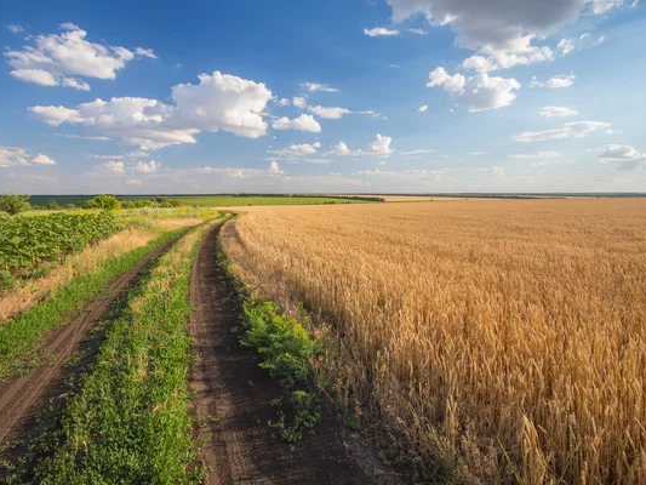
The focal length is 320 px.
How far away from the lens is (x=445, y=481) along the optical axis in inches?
117

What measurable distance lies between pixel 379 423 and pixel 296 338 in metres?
2.32

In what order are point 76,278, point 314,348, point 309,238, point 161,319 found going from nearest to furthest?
point 314,348 → point 161,319 → point 76,278 → point 309,238

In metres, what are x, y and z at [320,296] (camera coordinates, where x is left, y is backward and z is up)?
(0.05, -8.09, -1.35)

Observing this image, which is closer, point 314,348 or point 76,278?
point 314,348

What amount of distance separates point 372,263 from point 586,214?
43911 millimetres

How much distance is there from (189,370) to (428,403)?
3966mm

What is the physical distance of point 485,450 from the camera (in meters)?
3.20

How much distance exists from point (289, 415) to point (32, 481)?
2.65 metres

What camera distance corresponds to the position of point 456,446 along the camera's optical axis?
327cm

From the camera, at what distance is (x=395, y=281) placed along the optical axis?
7.91 meters

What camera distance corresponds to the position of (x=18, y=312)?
27.6 ft

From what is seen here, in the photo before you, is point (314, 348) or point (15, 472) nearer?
point (15, 472)

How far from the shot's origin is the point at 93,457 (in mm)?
3524

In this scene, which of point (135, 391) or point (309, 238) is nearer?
point (135, 391)

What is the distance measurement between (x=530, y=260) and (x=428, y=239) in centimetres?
772

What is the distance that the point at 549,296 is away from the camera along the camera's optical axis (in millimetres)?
6419

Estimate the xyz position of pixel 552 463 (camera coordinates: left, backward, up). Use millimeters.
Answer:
(-2106, -2882, -2032)

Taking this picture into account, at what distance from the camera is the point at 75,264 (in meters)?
13.0

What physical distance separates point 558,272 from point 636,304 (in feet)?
11.0

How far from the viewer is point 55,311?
28.2ft

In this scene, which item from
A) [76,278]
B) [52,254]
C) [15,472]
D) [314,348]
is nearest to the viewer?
[15,472]

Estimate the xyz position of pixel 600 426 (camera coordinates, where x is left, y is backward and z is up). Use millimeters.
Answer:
(-2485, -2789, -1644)
